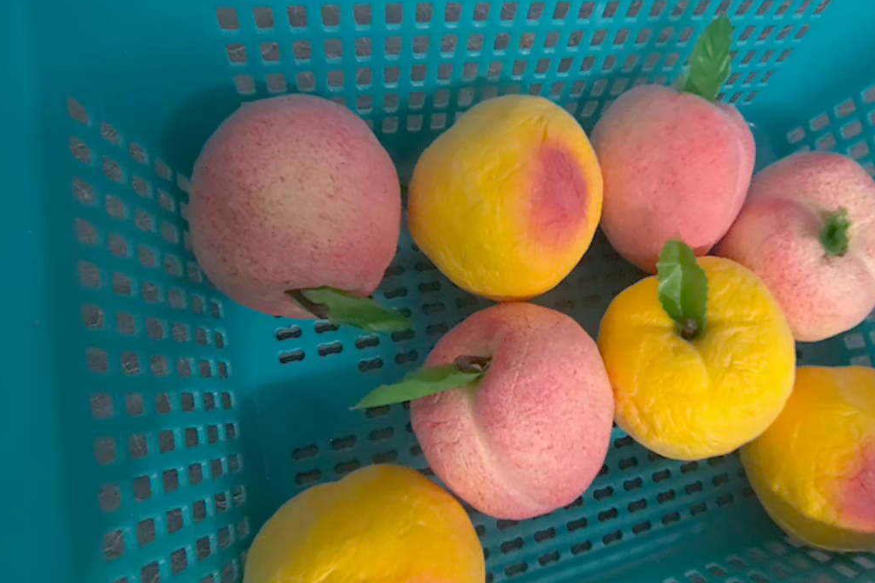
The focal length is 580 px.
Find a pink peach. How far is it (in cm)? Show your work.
Location: (293, 208)
Opposite edges: (188, 206), (401, 206)
Span in pixels = 401 − 188 = 213 px
True span ≈ 6.6 cm
Depth = focal length × true span / span in pixels = 580 × 6.6 / 213 = 18.0 cm
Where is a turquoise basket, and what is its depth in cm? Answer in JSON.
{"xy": [155, 0], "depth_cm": 17.0}
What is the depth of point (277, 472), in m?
0.226
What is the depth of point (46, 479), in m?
0.124
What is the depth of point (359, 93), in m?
0.228
